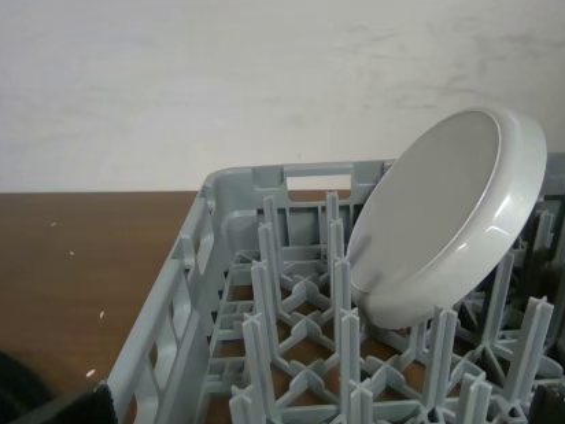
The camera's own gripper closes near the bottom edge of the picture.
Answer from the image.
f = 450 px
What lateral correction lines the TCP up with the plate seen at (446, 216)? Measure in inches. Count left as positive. -3.0
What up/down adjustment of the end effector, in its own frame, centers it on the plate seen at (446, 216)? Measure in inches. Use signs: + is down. 1.1
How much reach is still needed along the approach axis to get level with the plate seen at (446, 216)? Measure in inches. 7.5
